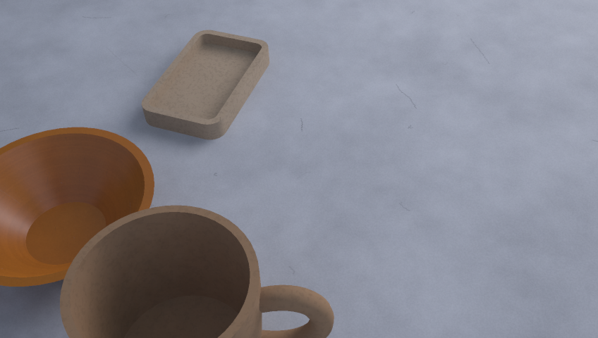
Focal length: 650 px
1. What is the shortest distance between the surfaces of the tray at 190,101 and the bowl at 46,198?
4.1 centimeters
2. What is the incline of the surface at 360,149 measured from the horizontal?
0°
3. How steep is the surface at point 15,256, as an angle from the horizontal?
44°
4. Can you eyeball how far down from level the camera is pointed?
47°
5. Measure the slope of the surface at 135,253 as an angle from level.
87°
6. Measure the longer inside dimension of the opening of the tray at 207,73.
7.8 centimeters
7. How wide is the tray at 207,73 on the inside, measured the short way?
4.5 centimeters
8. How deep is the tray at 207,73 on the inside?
0.8 centimeters
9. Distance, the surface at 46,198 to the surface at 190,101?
10.5 centimeters
